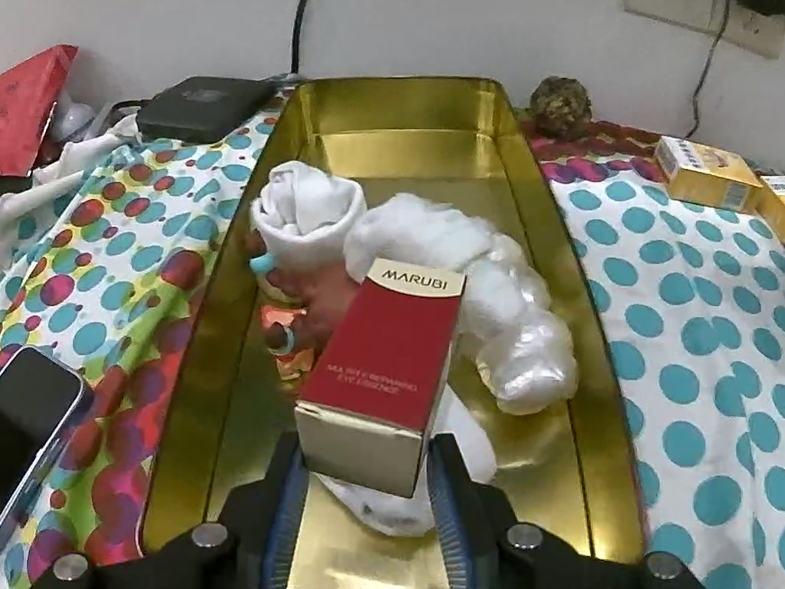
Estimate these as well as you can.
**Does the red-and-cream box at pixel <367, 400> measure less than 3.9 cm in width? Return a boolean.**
true

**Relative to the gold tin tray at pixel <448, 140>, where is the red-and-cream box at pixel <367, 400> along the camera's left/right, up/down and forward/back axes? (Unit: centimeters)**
6.3 left, 15.4 down and 24.3 back

